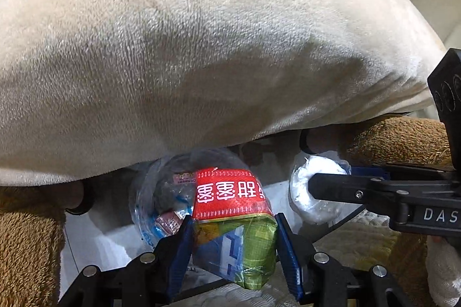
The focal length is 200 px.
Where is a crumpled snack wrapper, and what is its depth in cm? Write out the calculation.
Pixel: (231, 210)
Edge pixels: (194, 227), (275, 229)
Apparent span = √((275 − 194)² + (229 − 227)²) = 81 px
Actual span ≈ 4.5 cm
Distance from the camera = focal length × actual span / apparent span = 200 × 4.5 / 81 = 11.1 cm
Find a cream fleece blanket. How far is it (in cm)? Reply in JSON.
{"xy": [185, 59], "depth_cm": 8.2}
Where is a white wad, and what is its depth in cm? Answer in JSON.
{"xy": [301, 187], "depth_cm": 13.8}
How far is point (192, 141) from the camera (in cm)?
17.0
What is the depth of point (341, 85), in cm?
14.5
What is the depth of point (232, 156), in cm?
38.6
